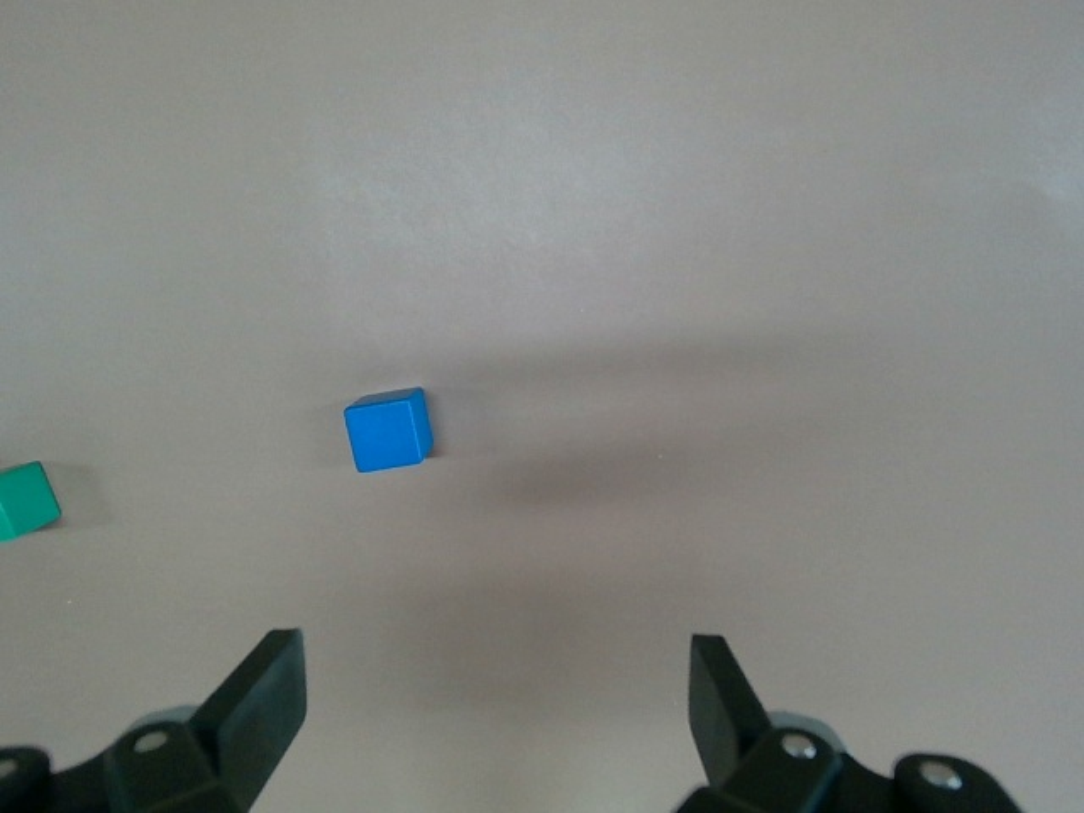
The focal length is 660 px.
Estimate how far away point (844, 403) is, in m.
0.52
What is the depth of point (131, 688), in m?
0.57
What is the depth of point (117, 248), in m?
0.49
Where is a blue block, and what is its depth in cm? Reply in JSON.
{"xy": [390, 431], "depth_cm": 47.5}
